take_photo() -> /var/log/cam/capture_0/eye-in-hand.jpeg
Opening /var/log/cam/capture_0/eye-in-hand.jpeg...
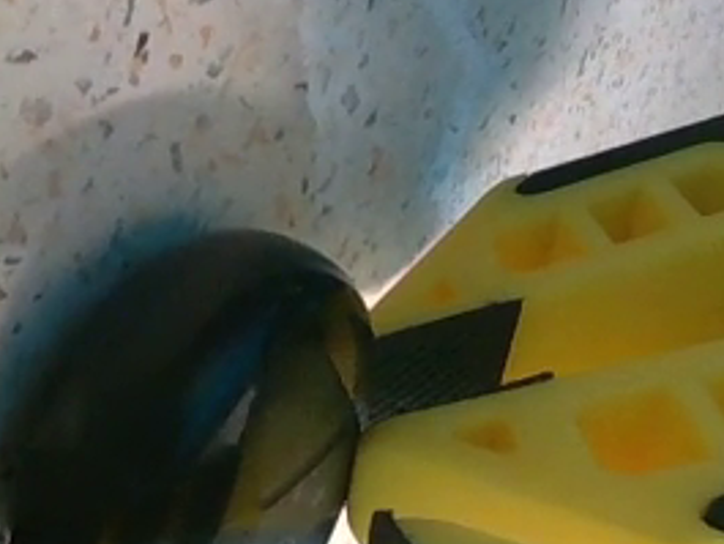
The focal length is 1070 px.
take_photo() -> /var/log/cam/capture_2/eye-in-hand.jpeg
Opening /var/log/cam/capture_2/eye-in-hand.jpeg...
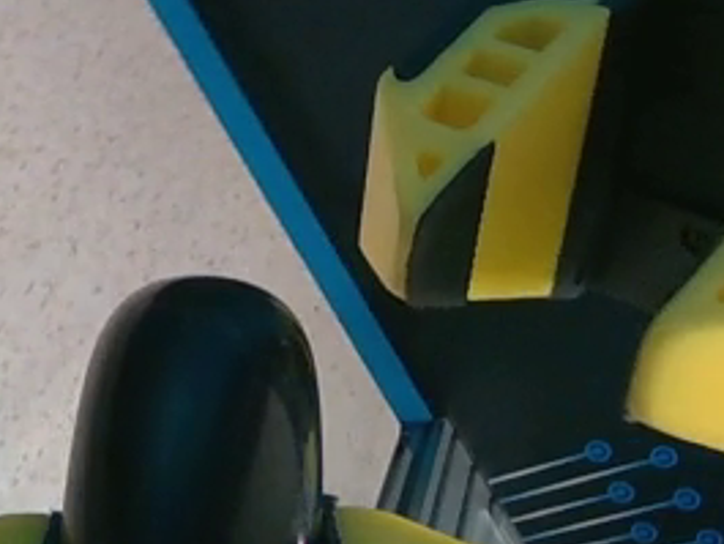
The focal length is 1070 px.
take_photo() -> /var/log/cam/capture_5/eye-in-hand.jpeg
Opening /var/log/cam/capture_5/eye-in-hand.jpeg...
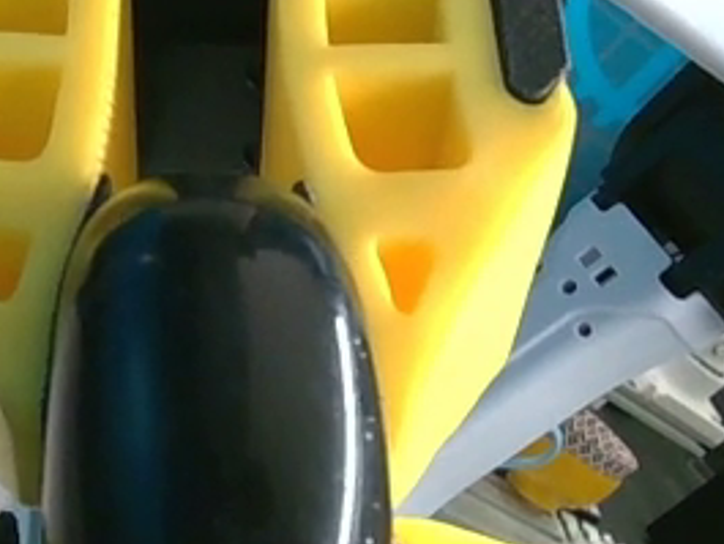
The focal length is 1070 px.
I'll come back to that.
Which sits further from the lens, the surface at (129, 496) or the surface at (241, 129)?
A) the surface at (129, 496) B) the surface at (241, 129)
B
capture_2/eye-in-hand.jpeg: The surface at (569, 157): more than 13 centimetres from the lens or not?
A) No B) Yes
B
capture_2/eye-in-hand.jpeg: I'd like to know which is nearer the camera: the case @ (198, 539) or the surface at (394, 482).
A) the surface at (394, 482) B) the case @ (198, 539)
B
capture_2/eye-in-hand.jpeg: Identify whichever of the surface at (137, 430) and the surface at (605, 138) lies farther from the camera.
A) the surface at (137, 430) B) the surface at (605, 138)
B
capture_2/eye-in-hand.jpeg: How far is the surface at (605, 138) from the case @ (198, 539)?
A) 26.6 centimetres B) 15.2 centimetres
B
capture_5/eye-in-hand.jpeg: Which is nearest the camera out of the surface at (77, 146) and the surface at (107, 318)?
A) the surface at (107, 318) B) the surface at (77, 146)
A
